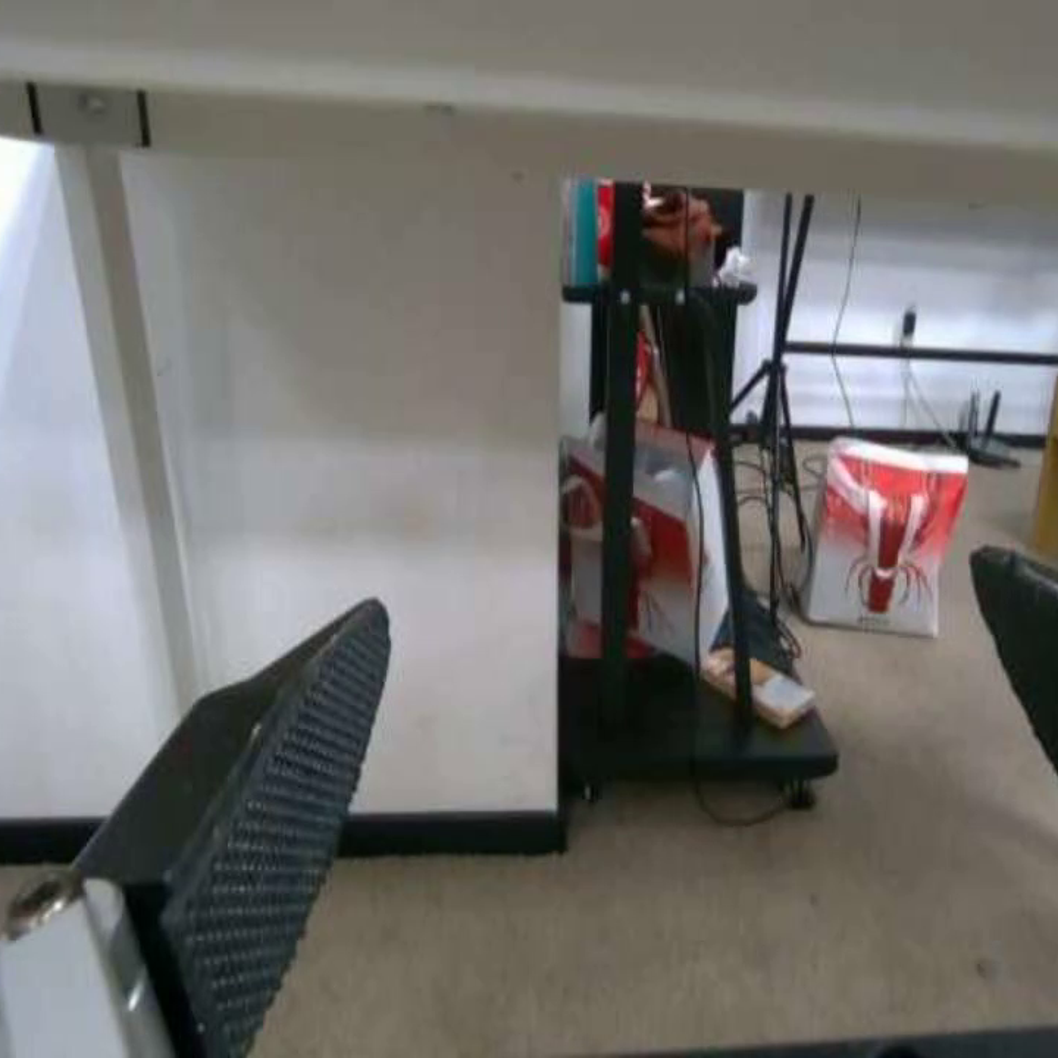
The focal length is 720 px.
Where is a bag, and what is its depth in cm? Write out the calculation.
Position in the image: (888, 509)
Edge pixels: (814, 523), (945, 549)
Size in pixels = sqrt((945 - 814)^2 + (549 - 523)^2) = 134 px
Physical size: about 27.3 cm
Depth = focal length * physical size / size in pixels = 720 * 27.3 / 134 = 146.7 cm
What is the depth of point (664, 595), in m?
1.13
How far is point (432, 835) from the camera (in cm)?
94.9
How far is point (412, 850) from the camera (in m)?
0.95
